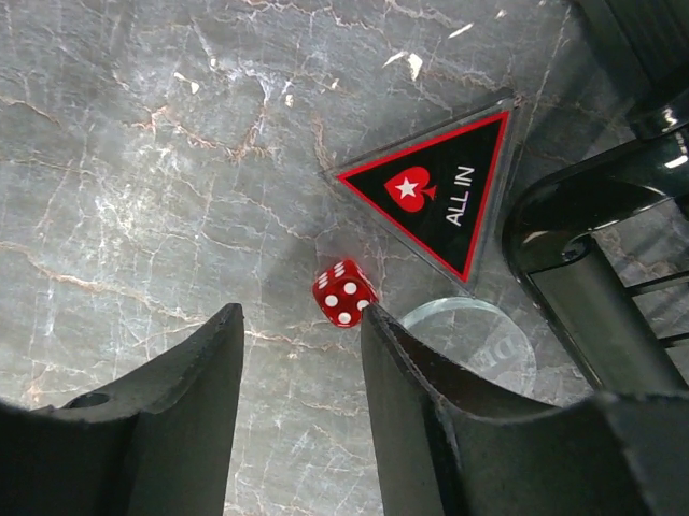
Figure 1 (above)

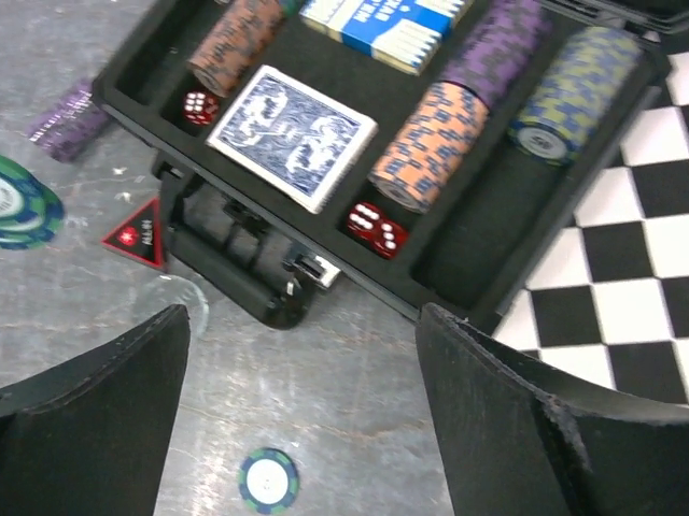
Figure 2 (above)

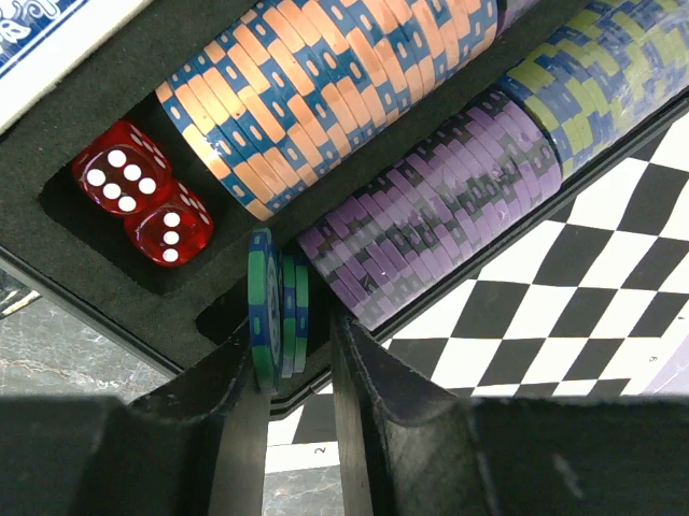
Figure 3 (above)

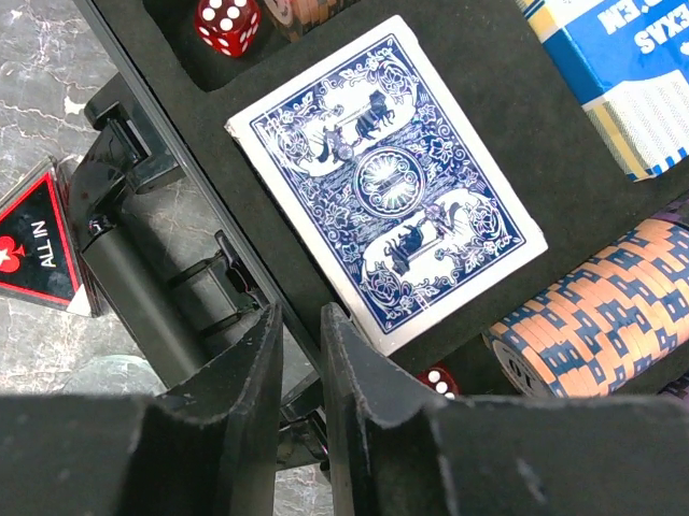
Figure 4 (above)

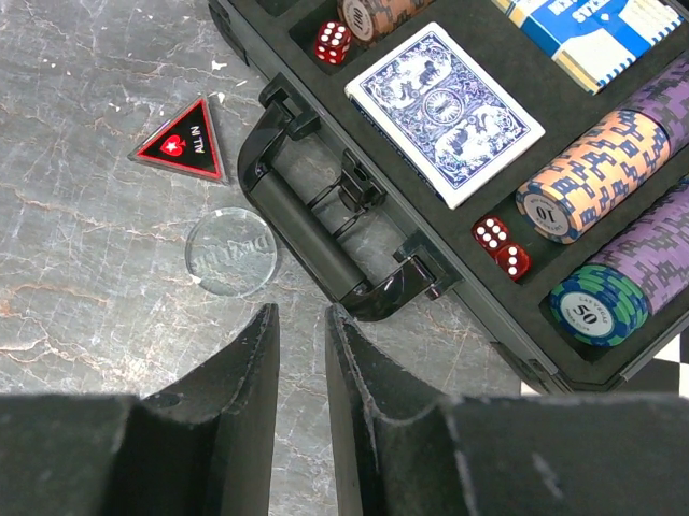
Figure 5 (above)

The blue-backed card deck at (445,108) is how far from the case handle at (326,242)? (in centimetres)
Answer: 9.9 cm.
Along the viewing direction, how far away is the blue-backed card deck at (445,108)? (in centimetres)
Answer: 25.7 cm.
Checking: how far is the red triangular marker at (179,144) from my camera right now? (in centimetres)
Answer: 30.0 cm.
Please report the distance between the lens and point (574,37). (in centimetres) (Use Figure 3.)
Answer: 12.2 cm.
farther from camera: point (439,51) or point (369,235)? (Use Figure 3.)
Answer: Point (369,235).
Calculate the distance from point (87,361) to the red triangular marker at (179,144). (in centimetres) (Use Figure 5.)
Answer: 15.0 cm.
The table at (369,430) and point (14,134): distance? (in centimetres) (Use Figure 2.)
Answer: 40.2 cm.
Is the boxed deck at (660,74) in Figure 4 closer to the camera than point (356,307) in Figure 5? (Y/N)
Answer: Y.
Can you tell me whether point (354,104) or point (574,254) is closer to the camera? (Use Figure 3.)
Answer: Point (354,104).
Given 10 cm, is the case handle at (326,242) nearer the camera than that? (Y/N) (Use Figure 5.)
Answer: N.
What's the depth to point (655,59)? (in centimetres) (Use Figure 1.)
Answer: 13.1 cm.
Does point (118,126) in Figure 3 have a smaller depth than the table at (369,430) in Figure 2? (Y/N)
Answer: Y.
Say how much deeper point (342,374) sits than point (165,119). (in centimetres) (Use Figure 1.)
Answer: 3.0 cm.
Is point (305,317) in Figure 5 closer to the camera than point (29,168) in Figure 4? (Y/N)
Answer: N.
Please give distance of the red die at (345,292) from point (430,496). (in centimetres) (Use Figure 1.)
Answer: 10.0 cm.
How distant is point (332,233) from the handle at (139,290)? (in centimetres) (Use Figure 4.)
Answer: 8.2 cm.
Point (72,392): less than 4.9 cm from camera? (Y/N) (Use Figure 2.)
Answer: N.
